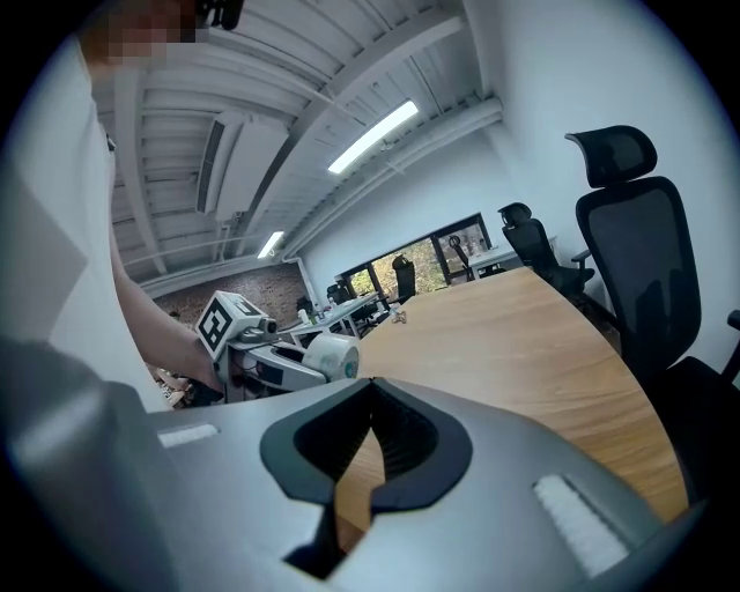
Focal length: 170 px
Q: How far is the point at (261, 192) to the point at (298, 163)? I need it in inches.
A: 26.7 inches
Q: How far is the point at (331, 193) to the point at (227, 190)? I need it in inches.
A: 86.1 inches
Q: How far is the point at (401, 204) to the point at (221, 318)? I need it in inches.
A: 135.0 inches
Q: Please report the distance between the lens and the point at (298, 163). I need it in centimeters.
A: 208.1 centimeters
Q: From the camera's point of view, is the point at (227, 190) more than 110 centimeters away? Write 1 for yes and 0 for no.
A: 1
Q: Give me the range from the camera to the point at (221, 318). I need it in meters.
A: 0.171 meters
